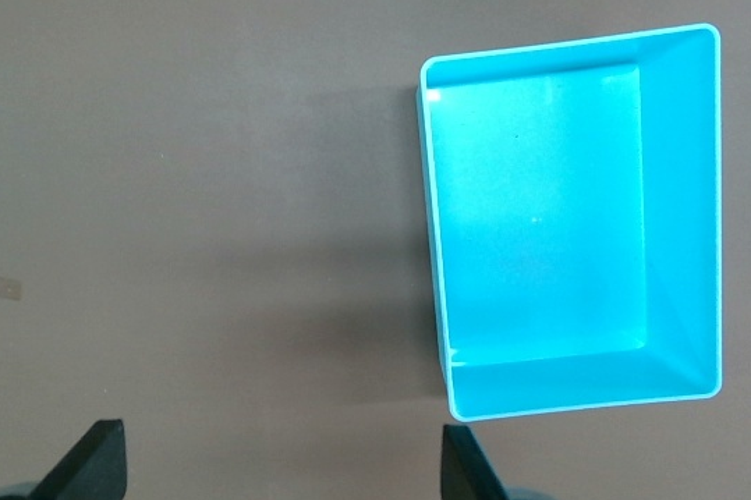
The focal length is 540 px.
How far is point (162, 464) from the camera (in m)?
0.604
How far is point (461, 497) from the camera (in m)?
0.125
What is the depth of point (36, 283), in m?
0.580
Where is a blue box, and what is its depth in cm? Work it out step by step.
Position in the image: (683, 205)
Edges: (429, 237), (720, 210)
Apparent span = √((720 − 429)² + (237 − 210)²) = 292 px
True span ≈ 24.5 cm
Depth = focal length × true span ÷ apparent span = 540 × 24.5 ÷ 292 = 45.3 cm
